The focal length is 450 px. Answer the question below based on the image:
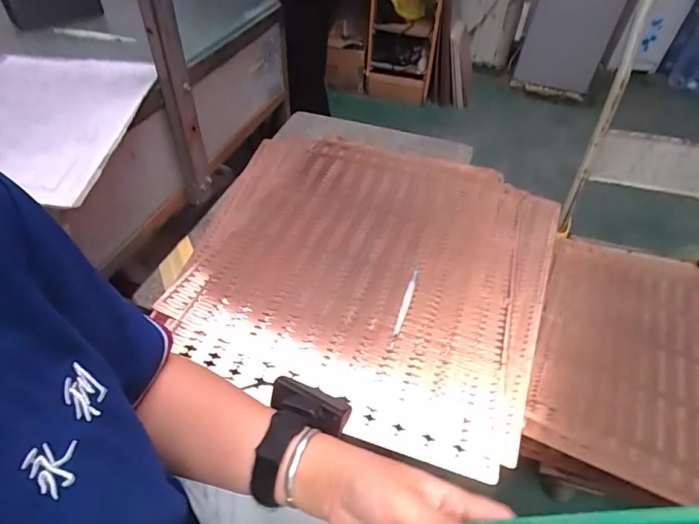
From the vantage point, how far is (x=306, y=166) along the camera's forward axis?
2.612 feet

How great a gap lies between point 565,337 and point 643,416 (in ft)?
0.595

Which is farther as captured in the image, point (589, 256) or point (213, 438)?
point (589, 256)

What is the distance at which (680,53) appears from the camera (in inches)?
87.24

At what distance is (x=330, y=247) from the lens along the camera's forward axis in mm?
664

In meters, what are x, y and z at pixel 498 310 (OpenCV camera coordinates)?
(0.199, 0.065, 0.594)

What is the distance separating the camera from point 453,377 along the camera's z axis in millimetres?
523

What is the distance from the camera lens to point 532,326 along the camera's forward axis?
23.00 inches

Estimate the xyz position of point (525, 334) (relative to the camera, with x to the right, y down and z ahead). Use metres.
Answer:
(0.228, 0.093, 0.577)

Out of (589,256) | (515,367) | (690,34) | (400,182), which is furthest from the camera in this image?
(690,34)

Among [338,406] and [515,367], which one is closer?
[338,406]

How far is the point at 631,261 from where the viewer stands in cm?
105.3

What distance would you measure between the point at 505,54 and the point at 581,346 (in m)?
2.104

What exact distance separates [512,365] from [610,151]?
78.2 cm

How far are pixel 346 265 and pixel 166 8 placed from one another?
0.393 m

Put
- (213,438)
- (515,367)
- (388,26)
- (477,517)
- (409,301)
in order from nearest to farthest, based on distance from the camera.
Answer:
(477,517) → (213,438) → (515,367) → (409,301) → (388,26)

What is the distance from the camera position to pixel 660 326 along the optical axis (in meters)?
0.892

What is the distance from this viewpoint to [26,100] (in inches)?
21.07

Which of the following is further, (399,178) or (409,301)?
(399,178)

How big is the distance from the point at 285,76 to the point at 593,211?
1.119 m

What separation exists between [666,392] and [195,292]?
0.823 m

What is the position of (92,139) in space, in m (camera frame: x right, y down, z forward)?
(-0.275, -0.131, 0.477)

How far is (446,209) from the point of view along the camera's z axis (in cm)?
75.0
